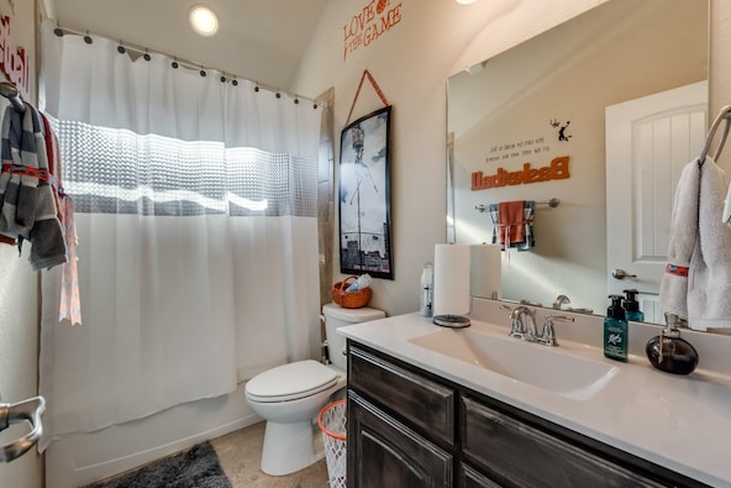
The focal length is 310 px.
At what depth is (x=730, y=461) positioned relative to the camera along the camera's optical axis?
0.49 meters

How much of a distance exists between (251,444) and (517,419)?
1656 millimetres

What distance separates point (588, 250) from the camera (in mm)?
1045

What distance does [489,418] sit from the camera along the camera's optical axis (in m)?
0.73

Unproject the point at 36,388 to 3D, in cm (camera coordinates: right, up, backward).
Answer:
(-142, -62, -129)

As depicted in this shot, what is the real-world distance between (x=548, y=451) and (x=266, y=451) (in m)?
1.44

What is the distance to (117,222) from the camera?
1466 mm

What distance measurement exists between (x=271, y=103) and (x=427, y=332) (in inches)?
66.3

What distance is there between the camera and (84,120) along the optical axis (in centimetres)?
138

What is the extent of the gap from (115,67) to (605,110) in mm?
2054

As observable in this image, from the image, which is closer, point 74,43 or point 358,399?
point 358,399

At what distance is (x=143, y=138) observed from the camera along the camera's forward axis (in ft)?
5.03

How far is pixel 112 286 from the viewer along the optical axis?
1.46 meters

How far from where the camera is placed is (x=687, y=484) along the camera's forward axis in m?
0.49

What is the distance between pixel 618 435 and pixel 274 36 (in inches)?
102

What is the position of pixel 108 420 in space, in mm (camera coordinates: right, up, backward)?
(-1257, -860, -1471)

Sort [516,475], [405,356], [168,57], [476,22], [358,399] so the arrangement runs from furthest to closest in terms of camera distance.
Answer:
[168,57] > [476,22] > [358,399] > [405,356] > [516,475]

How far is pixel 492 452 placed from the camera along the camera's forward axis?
0.72m

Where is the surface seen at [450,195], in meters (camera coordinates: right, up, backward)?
(0.37, 0.21, -1.41)

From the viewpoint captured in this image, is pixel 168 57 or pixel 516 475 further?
pixel 168 57

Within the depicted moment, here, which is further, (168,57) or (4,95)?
(168,57)

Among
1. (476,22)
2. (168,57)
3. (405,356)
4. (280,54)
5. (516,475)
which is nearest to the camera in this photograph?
(516,475)

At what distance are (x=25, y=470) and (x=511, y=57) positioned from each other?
2.33 metres
